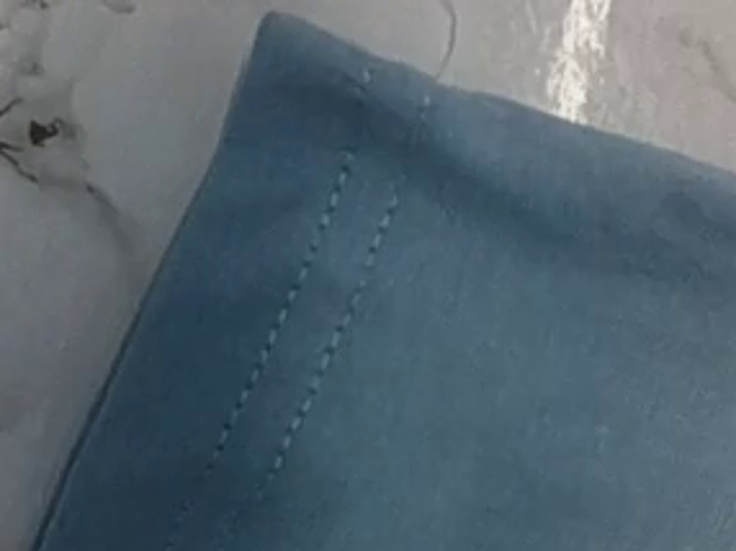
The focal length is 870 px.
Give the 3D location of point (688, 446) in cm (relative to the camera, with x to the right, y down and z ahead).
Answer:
(4.0, 2.0, 10.1)

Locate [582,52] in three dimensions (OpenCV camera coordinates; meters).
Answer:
(0.027, -0.028, 0.105)

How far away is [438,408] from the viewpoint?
10.0cm

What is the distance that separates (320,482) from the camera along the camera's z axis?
0.325 feet

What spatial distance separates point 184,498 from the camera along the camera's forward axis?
0.10 m

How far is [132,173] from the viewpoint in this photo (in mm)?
102

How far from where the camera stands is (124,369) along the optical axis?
100mm

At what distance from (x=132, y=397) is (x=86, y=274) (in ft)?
0.05

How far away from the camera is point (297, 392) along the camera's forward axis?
100mm

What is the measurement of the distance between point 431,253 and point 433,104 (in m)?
0.02

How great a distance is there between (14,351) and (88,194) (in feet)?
0.07

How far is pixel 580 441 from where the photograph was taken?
10.0cm

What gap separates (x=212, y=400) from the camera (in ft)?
0.33

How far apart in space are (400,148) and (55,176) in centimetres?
4.2

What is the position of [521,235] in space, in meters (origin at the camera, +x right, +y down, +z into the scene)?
(0.018, -0.005, 0.101)

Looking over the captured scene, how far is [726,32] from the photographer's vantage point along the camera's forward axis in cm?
10.6
